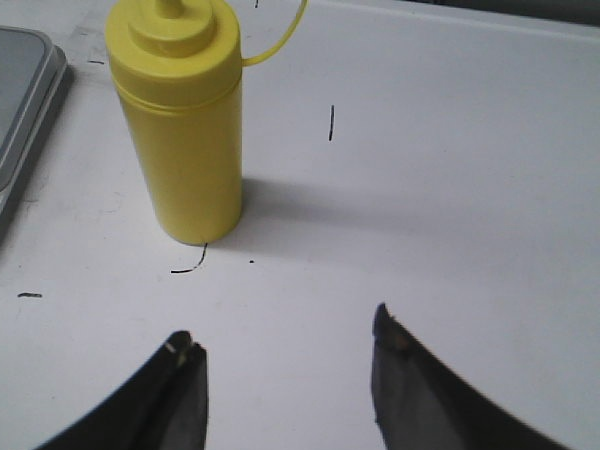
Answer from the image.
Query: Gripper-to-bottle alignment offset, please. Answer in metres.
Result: Left by 0.047 m, then up by 0.063 m.
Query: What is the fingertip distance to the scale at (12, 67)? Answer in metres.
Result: ~0.356 m.
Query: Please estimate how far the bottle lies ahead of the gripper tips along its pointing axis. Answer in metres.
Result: ~0.127 m.
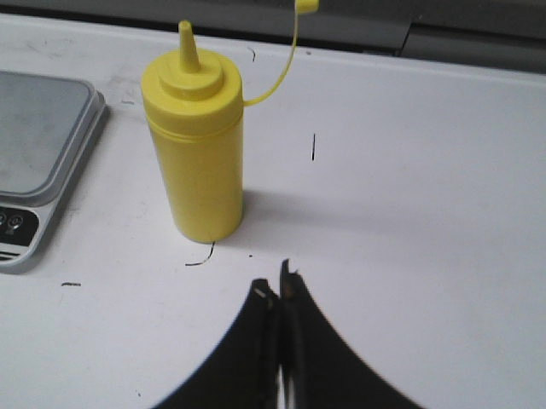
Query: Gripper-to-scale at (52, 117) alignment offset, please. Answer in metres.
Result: Left by 0.207 m, then up by 0.001 m.
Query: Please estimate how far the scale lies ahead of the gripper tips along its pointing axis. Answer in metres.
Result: ~0.293 m.
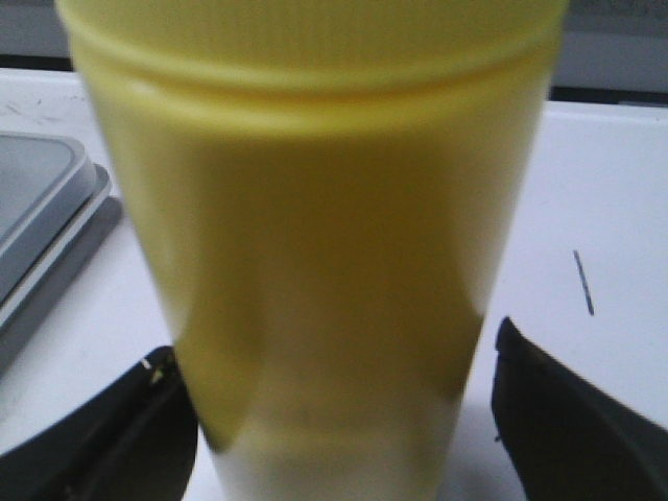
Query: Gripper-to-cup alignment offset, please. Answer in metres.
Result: Left by 0.004 m, then up by 0.059 m.
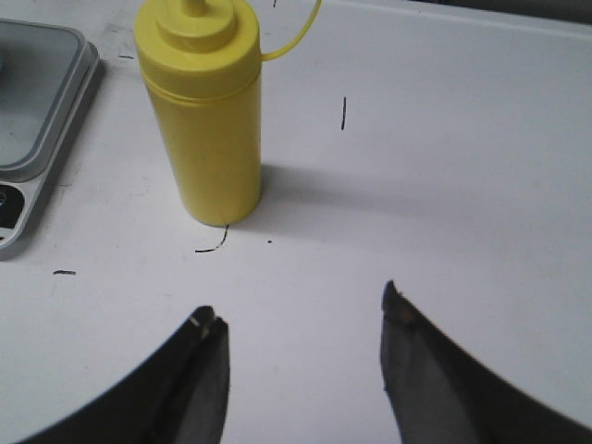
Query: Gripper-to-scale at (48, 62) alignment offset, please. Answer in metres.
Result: Left by 0.201 m, then up by 0.053 m.
